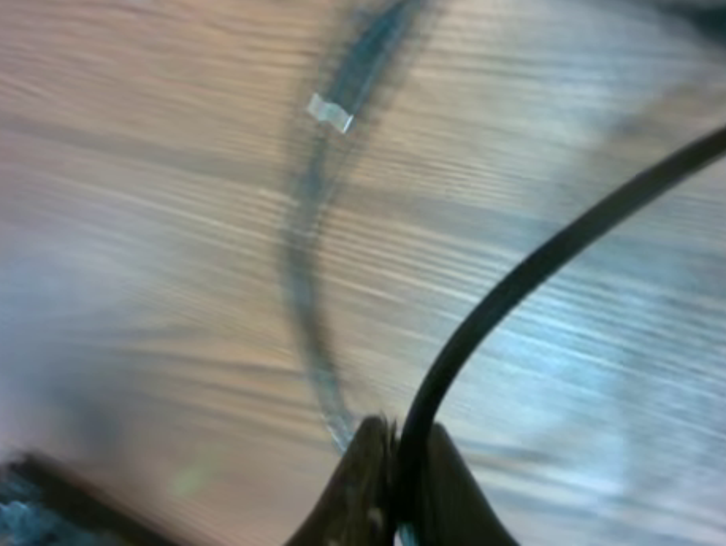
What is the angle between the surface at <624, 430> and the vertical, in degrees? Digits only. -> 90
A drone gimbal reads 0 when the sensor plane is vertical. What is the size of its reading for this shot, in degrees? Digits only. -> 50
